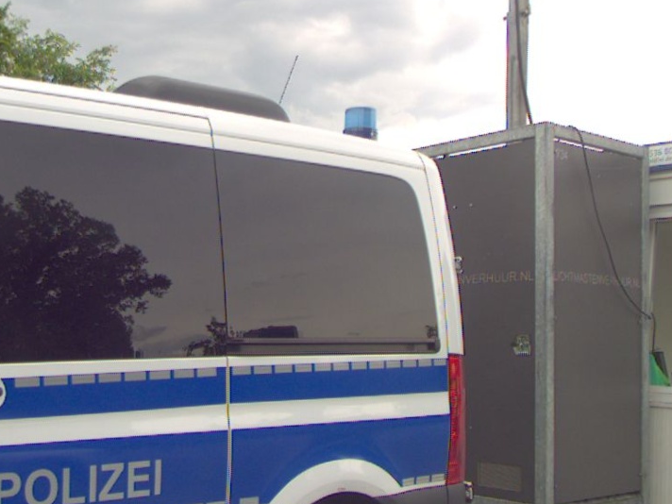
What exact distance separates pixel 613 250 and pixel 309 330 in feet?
11.0

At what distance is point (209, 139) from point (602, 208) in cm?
357

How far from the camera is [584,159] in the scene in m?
6.34

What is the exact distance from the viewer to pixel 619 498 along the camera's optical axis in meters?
6.33

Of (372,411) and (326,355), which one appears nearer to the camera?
(326,355)

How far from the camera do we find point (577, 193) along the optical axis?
6.25m

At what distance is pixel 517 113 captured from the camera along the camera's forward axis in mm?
6686

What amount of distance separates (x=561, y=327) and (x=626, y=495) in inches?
54.5

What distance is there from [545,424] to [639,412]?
49.0 inches

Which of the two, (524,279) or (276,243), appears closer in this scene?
(276,243)

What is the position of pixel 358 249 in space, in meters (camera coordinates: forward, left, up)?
(4.19, -0.08, 0.01)

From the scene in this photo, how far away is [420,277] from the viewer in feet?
14.2

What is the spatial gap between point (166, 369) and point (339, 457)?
90cm

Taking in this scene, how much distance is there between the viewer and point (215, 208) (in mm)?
3468

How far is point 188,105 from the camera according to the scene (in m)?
3.57

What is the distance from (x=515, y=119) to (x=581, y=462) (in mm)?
2077

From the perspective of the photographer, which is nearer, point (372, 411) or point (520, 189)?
point (372, 411)

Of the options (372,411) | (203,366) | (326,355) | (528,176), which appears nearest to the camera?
(203,366)

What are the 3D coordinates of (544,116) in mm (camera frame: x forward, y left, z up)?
(5855, -1172, 745)

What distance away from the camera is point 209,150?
357 centimetres

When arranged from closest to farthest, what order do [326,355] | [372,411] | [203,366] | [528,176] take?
[203,366]
[326,355]
[372,411]
[528,176]

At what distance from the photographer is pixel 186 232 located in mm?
3439

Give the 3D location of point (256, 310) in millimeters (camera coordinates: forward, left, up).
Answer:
(3527, 303, -210)
